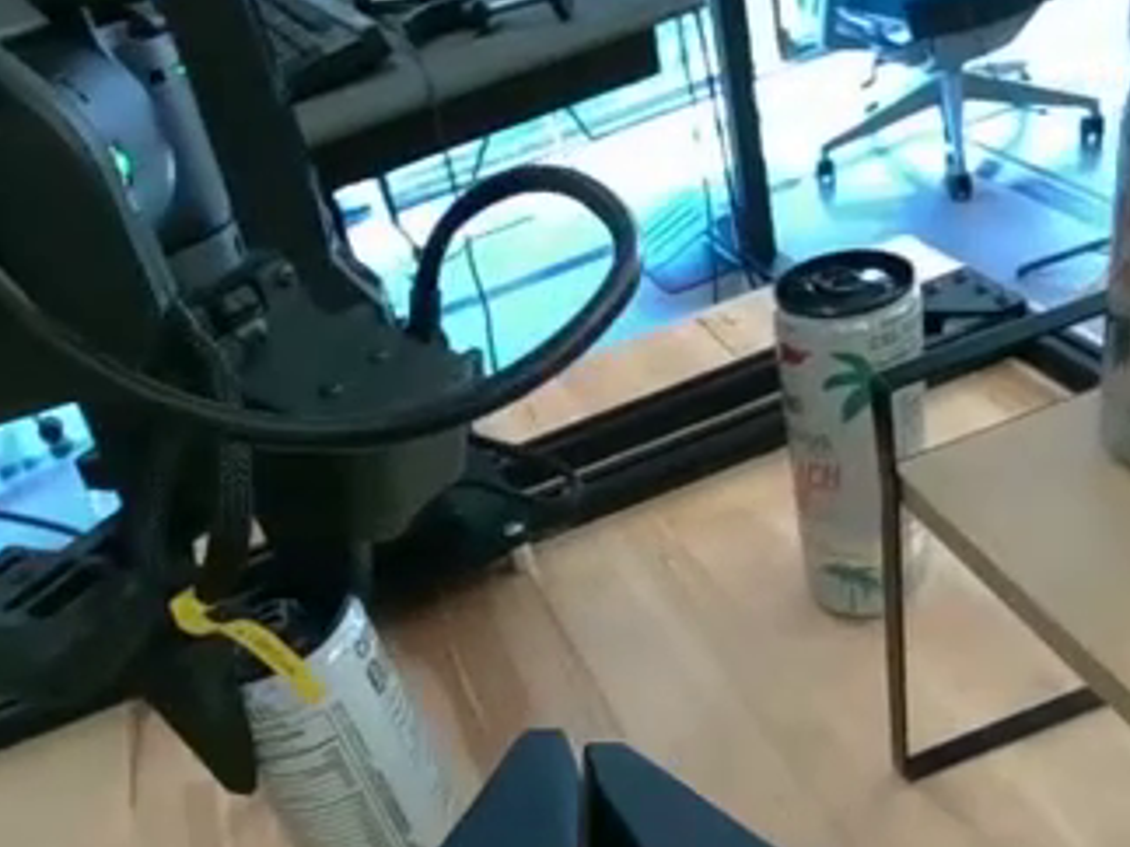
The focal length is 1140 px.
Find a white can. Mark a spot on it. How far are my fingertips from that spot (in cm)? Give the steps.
Where the fingertips would meet: pixel (605, 776), depth ~ 10.9 cm
White can: pixel (344, 747), depth ~ 35.0 cm
Ahead = object depth - fingertip depth = 35.0 - 10.9 = 24.1 cm
Right of the fingertips ~ -5.7 cm
Down from the fingertips ~ 3.2 cm
Straight-line distance = sqrt(ahead**2 + right**2 + down**2) = sqrt(24.1**2 + (-5.7)**2 + 3.2**2) = 25.0 cm
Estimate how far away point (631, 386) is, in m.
0.735
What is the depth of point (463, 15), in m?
0.967
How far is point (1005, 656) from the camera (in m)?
0.483
